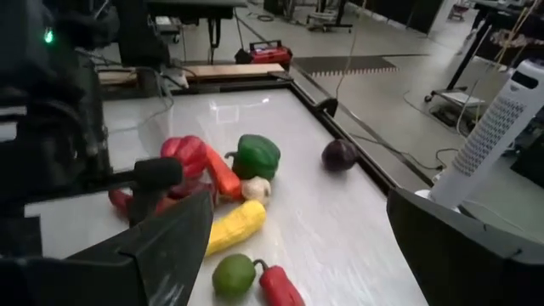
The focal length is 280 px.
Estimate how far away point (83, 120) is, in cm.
22.2
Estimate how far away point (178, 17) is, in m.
0.944
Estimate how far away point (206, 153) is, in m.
0.459
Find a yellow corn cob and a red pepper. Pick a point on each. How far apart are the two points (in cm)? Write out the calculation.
Yellow corn cob: pixel (240, 223), depth ≈ 37.8 cm
Red pepper: pixel (282, 294), depth ≈ 31.3 cm
Offset in the image plane ≈ 8.5 cm
Depth offset = 37.8 − 31.3 = 6.5 cm
Straight-line distance = √(offset in the image plane² + depth offset²) = √(8.5² + 6.5²) = 10.7 cm
